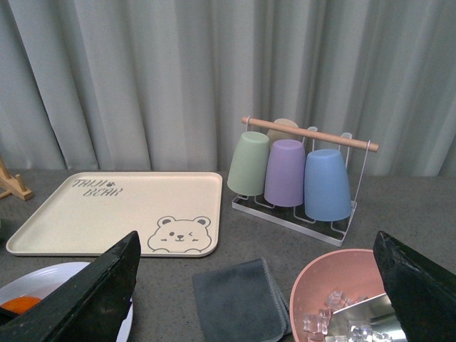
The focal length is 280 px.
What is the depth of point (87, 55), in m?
0.580
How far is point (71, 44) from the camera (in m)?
0.608
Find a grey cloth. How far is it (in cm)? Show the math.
Pixel: (241, 303)
Opposite edges: (199, 316), (283, 296)
Size in the image = √((283 - 199)² + (316 - 296)²) = 86 px
Physical size ≈ 12.0 cm
Depth = focal length × physical size / size in the image = 280 × 12.0 / 86 = 39.1 cm
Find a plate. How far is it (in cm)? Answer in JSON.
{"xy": [41, 281], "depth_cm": 41.4}
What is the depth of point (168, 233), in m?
0.538
